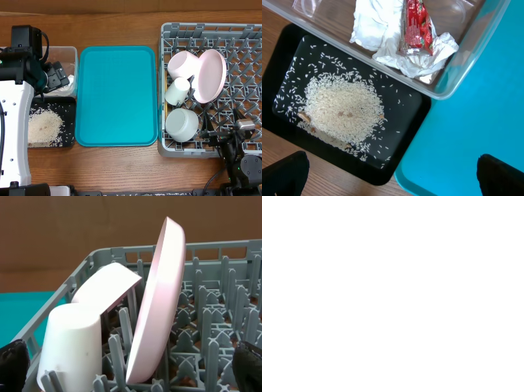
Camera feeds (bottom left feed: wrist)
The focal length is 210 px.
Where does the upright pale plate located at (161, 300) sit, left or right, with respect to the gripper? right
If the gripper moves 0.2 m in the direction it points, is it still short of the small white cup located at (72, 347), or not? No.
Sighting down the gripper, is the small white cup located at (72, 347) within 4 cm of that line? No.
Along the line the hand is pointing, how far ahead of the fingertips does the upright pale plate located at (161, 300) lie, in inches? 2.5
